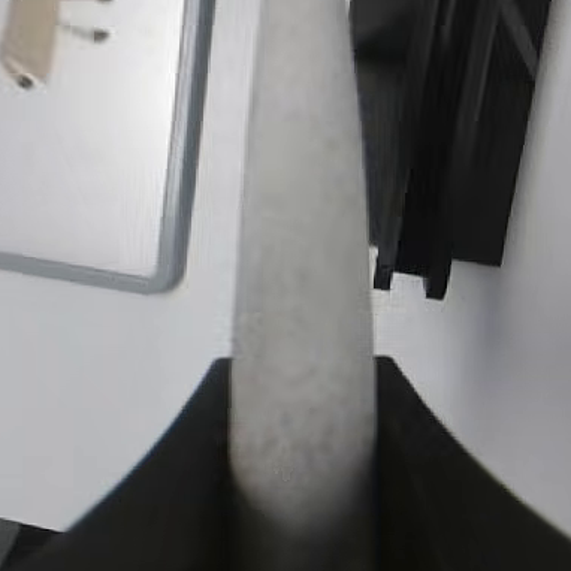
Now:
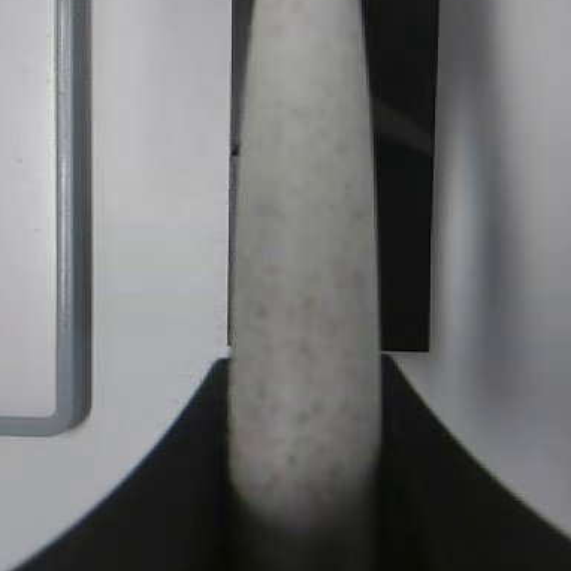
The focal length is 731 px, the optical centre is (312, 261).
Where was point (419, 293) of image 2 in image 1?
[504, 205]
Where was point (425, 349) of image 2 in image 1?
[498, 263]
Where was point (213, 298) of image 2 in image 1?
hidden
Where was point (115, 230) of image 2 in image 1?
[227, 110]
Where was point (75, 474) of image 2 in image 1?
[163, 329]
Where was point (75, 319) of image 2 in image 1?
[180, 188]
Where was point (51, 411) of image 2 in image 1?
[151, 272]
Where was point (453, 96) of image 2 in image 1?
[568, 20]
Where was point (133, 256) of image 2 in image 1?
[241, 136]
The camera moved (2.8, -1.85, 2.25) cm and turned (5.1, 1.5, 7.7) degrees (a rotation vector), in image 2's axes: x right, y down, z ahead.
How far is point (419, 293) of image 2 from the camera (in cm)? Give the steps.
Same point in image 1: (504, 205)
Lens distortion: small
Without the rotation = (504, 205) rotated by (-5.1, -1.5, -7.7) degrees = (478, 246)
Disparity in x = 478 - 419 = 59 px
Pixels from centre = 478 - 312 = 166 px
Depth = (focal length * move right - pixels from centre * move ahead) / disparity = (731 * 2.8 - 166 * 2.25) / 59 = (2046.8 - 373.5) / 59 = 1673.3 / 59 = 28.4 cm
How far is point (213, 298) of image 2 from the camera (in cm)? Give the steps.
Same point in image 1: hidden, so can't triangulate
Estimated depth ≈ 29.6 cm
